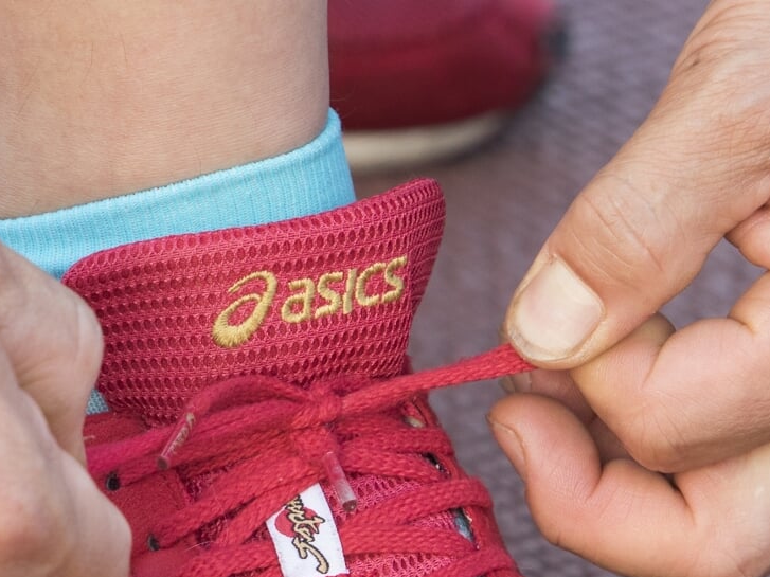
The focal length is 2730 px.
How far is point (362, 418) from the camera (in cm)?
63.1
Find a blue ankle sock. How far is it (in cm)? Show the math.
Position in the image: (187, 205)
Edge pixels: (16, 250), (350, 169)
Apparent span = √((350 - 16)² + (250 - 169)²) = 344 px
True span ≈ 7.8 cm
Depth = focal length × true span / apparent span = 2730 × 7.8 / 344 = 61.9 cm
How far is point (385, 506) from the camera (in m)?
0.621
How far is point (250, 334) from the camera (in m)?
0.608
